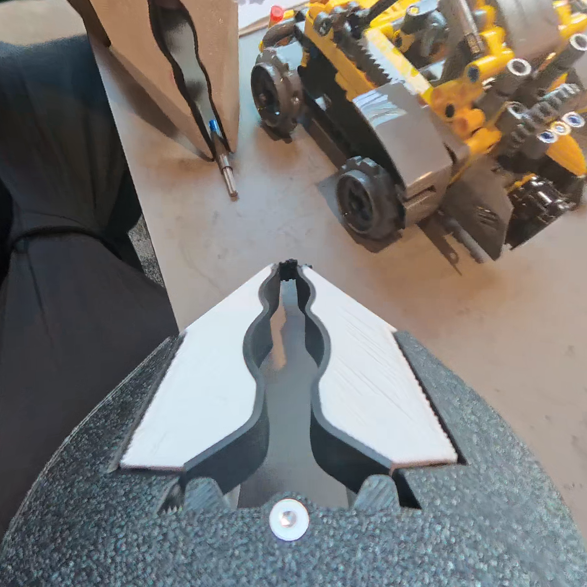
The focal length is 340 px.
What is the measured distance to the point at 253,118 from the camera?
20.9 cm

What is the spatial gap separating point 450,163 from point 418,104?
0.03 meters

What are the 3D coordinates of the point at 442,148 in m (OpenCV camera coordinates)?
(0.058, -0.056, 0.135)

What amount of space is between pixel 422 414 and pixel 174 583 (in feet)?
0.18

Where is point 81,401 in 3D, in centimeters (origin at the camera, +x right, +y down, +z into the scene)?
(-14.7, 7.5, 23.0)

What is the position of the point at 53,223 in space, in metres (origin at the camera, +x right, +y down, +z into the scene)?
(-0.208, -0.060, 0.293)

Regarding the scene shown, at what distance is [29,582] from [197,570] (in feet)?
0.08

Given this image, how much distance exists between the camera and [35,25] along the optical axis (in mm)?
1130

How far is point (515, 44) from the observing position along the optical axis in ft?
0.41

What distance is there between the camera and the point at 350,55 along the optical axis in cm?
16.3

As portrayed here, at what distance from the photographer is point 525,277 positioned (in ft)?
0.60

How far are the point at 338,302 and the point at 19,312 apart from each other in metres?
0.26

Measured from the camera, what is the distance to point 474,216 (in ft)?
0.51

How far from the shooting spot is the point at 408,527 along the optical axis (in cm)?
5.0

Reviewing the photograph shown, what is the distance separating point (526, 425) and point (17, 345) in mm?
314

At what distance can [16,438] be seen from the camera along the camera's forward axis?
0.21 metres

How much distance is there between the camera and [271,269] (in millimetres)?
129
